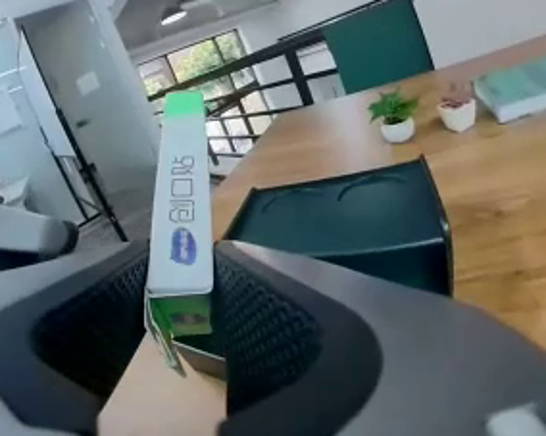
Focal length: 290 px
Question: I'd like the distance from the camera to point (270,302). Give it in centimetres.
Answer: Approx. 8.6 cm.

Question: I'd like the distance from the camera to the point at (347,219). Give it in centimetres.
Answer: Approx. 33.8 cm.

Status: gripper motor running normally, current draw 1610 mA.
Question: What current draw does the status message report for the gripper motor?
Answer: The reported current draw is 1610 mA.

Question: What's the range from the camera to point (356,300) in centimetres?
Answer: Approx. 8.0 cm.

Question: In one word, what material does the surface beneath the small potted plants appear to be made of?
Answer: Wood

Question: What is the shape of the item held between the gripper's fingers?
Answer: A long rectangular box

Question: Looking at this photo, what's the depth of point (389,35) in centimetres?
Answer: Approx. 95.8 cm.

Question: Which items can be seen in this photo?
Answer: The photo shows a white and green carton held in a gripper, a dark green container, two small potted plants, a book and a table.

